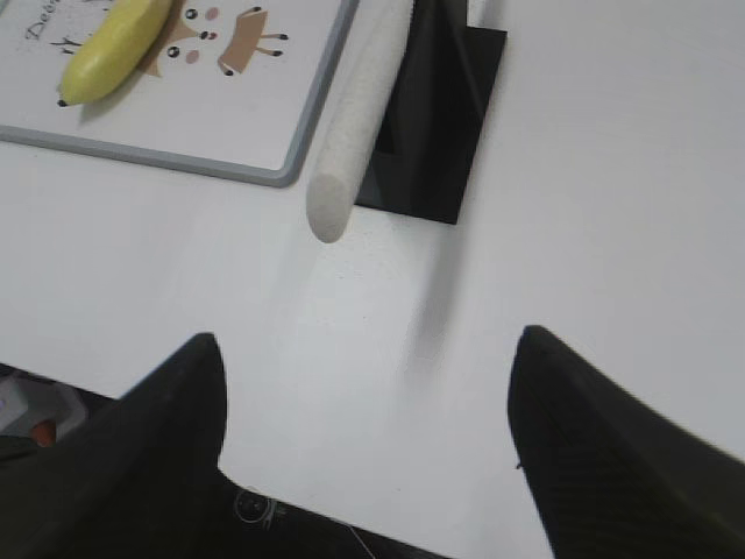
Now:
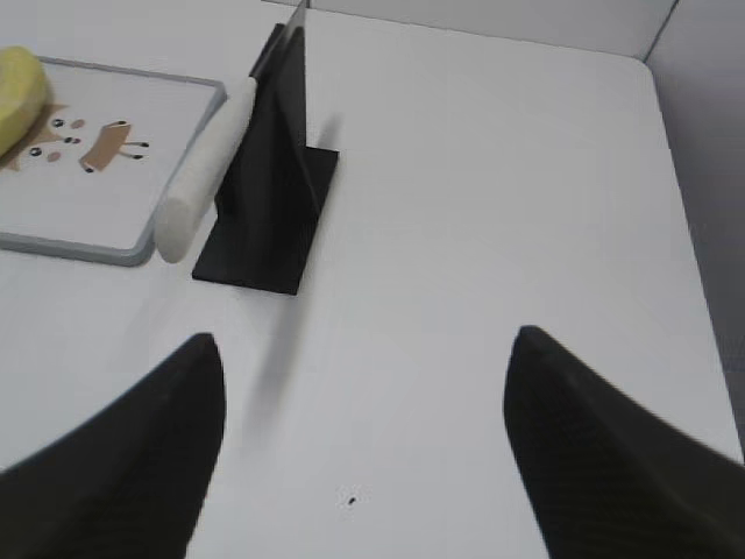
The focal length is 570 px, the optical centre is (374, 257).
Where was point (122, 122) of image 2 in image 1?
[257, 9]
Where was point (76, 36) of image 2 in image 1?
out of view
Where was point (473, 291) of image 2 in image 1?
[674, 222]
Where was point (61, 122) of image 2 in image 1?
[194, 13]
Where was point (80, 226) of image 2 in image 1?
[227, 143]
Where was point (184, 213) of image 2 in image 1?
[339, 193]
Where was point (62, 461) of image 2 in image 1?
on the gripper
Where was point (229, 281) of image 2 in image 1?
[382, 208]
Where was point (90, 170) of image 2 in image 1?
[229, 73]
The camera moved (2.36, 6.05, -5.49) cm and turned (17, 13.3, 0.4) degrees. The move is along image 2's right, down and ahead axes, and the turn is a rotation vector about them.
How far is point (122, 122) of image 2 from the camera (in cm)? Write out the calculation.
Same point in image 1: (257, 9)
Lens distortion: small
With the camera's turn undone = (257, 9) rotated by (-17, -13.3, -0.4) degrees = (124, 183)
Shift in y = 183 − 122 = 61 px
Pixels from centre = 183 − 257 = -74 px
Depth = (focal length × move down − pixels from centre × move ahead) / shift = (570 × 6.05 − (-74) × (-5.49)) / 61 = (3448.5 − 406.26) / 61 = 3042.24 / 61 = 49.9 cm
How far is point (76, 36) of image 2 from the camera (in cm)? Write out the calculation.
Same point in image 1: out of view, so can't triangulate
Depth ≈ 59.1 cm
